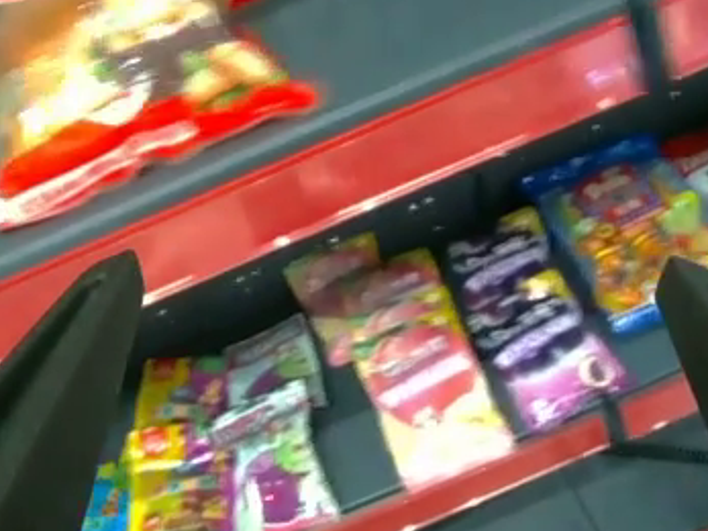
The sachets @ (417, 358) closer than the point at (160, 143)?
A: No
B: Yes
A
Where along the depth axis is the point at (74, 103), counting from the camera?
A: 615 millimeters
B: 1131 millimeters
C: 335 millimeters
C
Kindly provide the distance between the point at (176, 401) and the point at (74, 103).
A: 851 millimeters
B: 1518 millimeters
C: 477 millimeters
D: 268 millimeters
C
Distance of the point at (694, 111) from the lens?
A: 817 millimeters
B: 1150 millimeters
A
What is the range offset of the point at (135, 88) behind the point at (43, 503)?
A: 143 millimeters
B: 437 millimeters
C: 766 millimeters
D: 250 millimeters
D
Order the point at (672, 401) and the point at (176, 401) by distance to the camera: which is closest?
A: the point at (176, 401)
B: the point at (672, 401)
B
